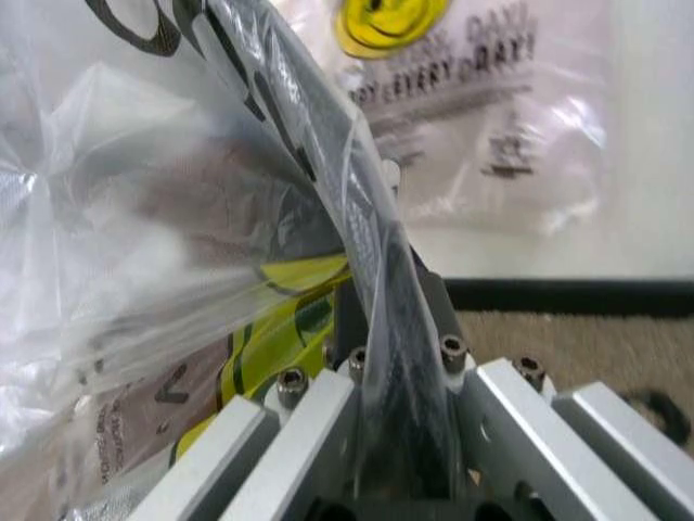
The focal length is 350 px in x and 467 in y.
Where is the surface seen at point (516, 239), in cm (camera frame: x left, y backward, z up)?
(-22.2, -45.0, 2.3)

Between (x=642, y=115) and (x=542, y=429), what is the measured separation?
14.77 inches

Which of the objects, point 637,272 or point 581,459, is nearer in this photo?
point 581,459

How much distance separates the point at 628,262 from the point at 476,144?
0.784 feet

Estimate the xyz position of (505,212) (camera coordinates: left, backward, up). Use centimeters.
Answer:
(-15.4, -33.4, 3.7)

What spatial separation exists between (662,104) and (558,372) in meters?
0.252

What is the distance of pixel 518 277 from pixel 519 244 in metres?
0.047

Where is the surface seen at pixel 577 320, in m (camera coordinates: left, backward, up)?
(-0.315, -0.471, -0.058)

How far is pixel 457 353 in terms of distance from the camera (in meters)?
0.090

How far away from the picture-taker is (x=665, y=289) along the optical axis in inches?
16.08

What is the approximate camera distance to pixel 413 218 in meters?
0.412

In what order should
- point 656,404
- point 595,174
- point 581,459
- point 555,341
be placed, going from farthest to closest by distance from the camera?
1. point 555,341
2. point 656,404
3. point 595,174
4. point 581,459

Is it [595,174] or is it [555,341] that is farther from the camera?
[555,341]

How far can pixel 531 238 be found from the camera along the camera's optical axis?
17.34 inches

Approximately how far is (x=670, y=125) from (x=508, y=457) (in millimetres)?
384

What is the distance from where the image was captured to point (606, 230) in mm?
399

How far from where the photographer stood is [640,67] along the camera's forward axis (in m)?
0.305

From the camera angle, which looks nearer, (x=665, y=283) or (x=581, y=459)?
(x=581, y=459)

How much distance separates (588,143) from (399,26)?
0.174 meters

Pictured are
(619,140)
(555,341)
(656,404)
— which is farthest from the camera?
(555,341)

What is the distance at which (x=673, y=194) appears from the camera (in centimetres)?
35.1

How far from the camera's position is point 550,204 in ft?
0.963

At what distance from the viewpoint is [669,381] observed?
39.5 centimetres
